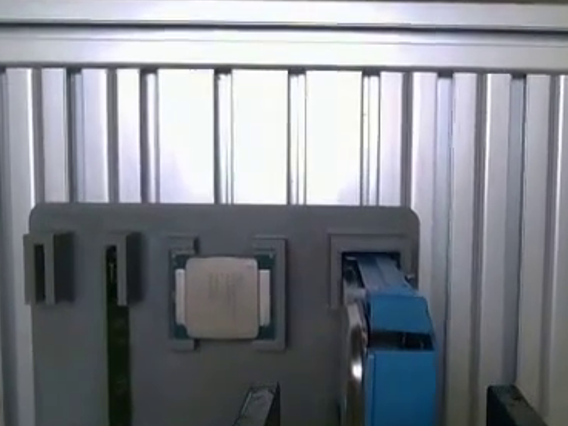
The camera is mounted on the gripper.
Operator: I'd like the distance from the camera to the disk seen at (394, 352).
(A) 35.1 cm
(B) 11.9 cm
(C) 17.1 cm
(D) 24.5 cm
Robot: C
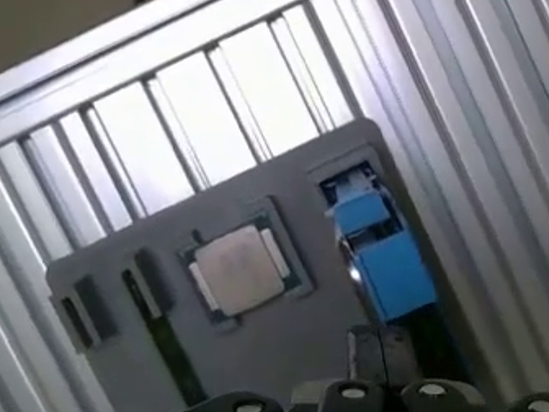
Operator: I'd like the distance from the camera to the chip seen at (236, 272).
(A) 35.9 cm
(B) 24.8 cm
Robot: A
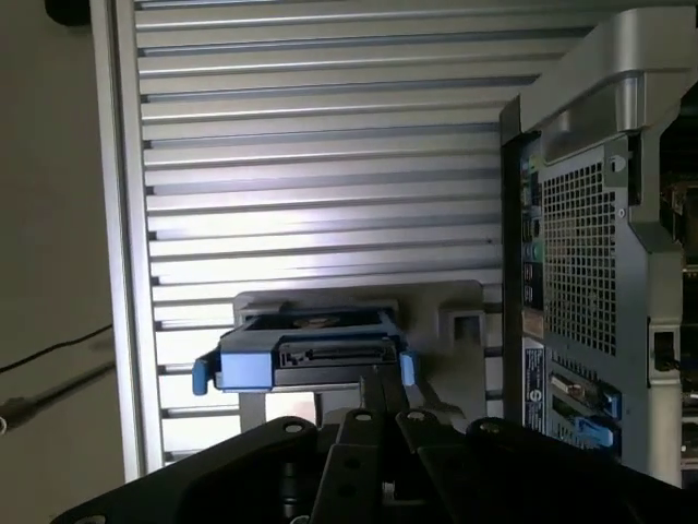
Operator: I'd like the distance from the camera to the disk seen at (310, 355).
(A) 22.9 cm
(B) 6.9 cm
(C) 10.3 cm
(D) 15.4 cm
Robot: A
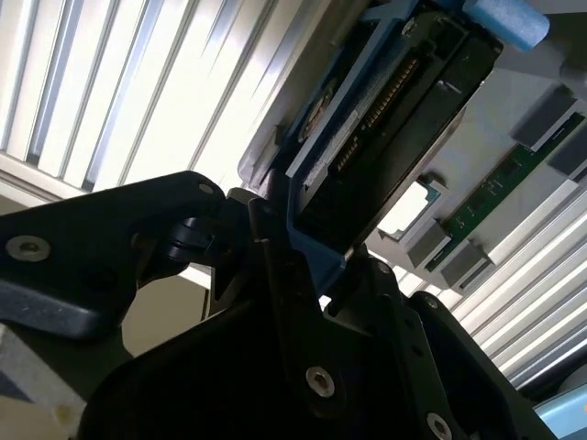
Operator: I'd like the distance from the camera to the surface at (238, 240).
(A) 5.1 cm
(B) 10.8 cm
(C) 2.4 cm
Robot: B
